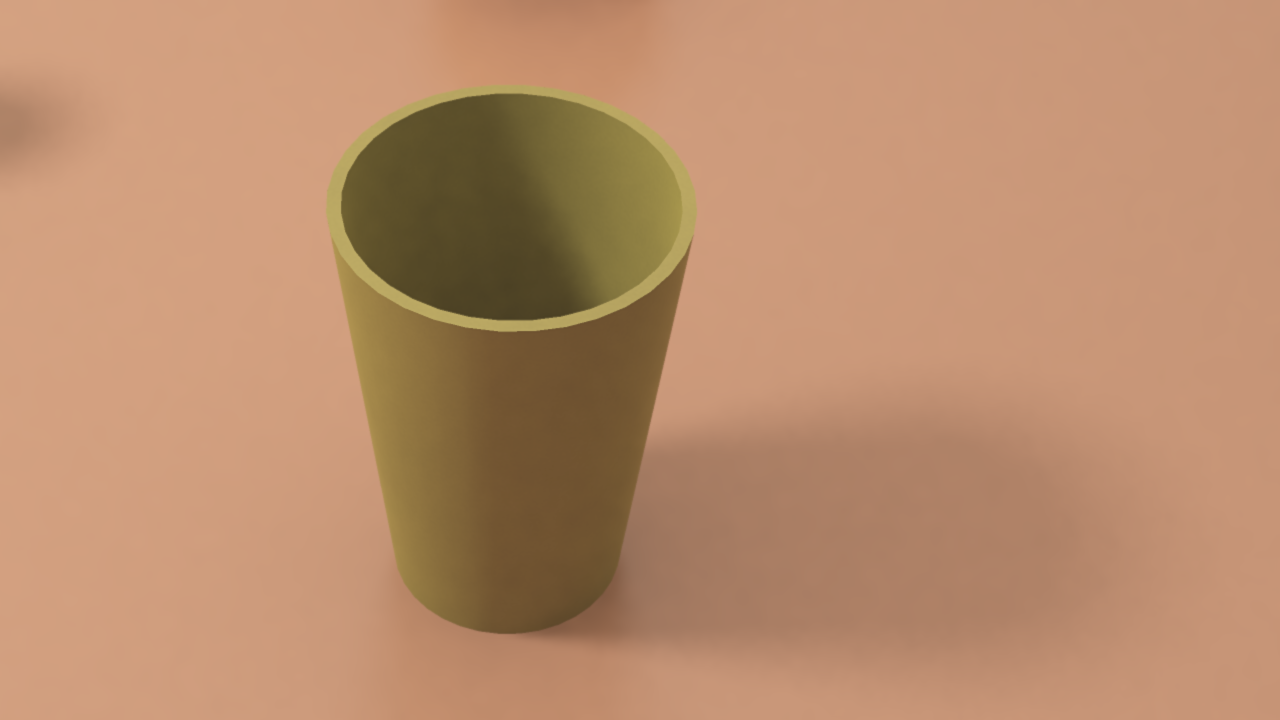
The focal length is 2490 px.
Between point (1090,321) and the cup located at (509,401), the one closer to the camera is the cup located at (509,401).
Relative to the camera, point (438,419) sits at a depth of 51.5 centimeters.
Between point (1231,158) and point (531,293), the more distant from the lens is point (1231,158).
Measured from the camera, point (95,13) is 72.8 centimeters away.
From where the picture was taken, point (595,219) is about 55.4 centimeters away.
